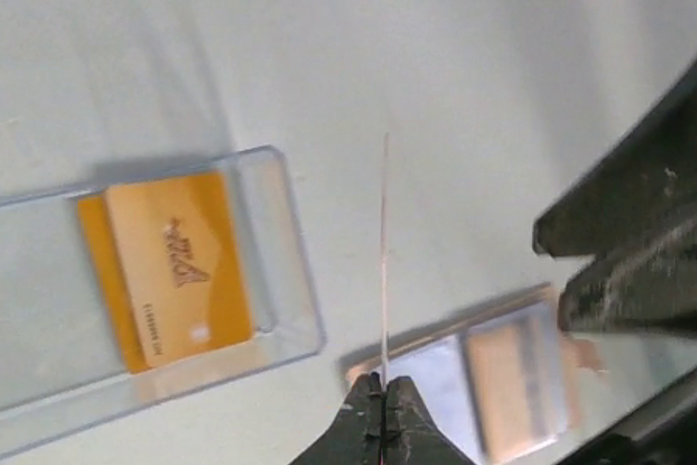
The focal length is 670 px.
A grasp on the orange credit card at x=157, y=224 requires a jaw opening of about 6.7 cm.
